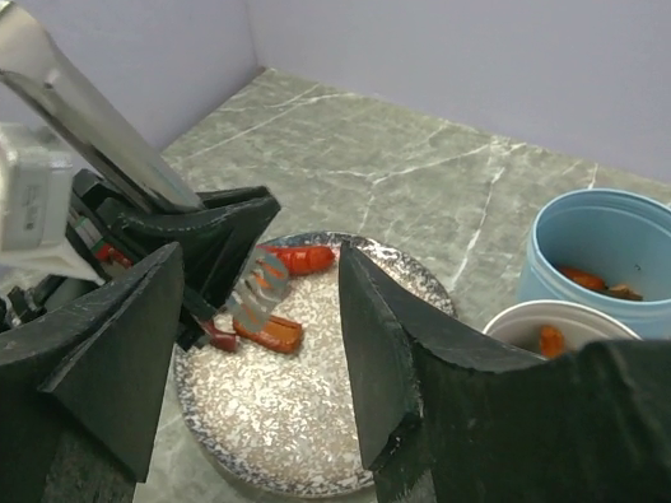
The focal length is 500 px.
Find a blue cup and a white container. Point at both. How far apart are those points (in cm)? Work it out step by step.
Blue cup: at (613, 234), depth: about 39.8 cm
White container: at (581, 324), depth: about 32.5 cm
Difference in the image plane: about 8.8 cm
Depth difference = 39.8 - 32.5 = 7.3 cm
Straight-line distance = sqrt(difference in the image plane^2 + depth difference^2) = sqrt(8.8^2 + 7.3^2) = 11.4 cm
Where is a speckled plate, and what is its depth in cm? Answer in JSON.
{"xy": [270, 414], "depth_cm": 44.8}
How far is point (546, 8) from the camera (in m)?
0.542
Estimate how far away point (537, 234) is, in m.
0.383
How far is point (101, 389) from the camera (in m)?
0.082
